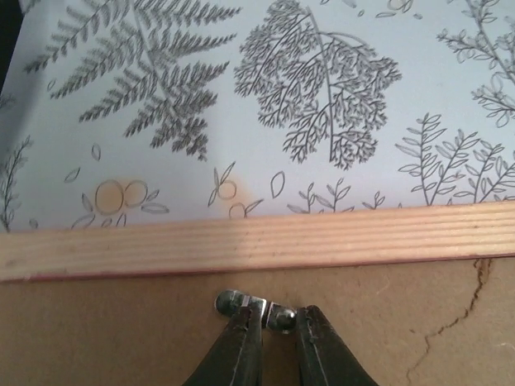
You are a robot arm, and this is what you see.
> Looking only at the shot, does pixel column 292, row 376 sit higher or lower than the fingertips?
lower
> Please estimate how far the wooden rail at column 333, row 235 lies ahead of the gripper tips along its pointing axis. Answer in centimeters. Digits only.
2
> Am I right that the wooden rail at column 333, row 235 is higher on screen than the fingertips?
yes
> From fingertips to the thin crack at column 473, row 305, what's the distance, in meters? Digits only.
0.06
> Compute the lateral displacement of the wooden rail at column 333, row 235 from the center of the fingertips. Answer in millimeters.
16 right
